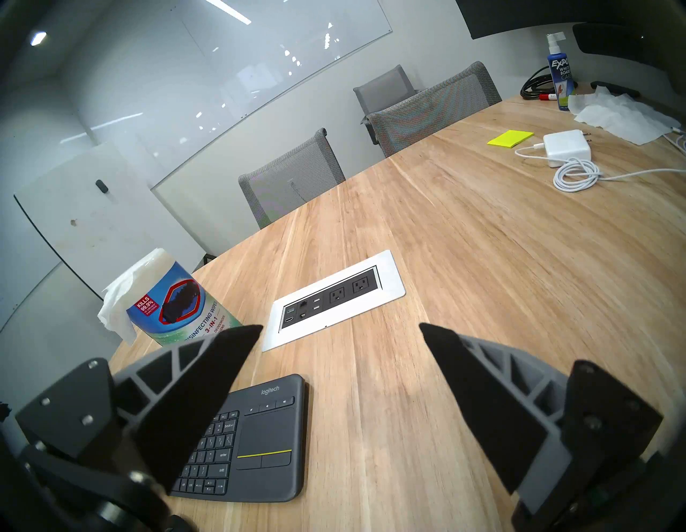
The z-distance from the camera to the spot at pixel (496, 108) is 73 cm.
Looking at the black keyboard at (252, 438) and the spot at pixel (557, 200), what sits nearer the lens is the black keyboard at (252, 438).
The black keyboard at (252, 438) lies at a distance from the white disinfecting wipe at (118, 297) of about 24 cm.
Measured from the camera, the spot at pixel (233, 106) is 216 cm away.
Along the optical axis, the spot at pixel (308, 250) is offset behind the white disinfecting wipe at (118, 297) by 32 cm.
The distance from the camera to the spot at pixel (386, 66) is 206 cm.
In this image, the depth of the spot at pixel (407, 512) is roughly 17 cm.
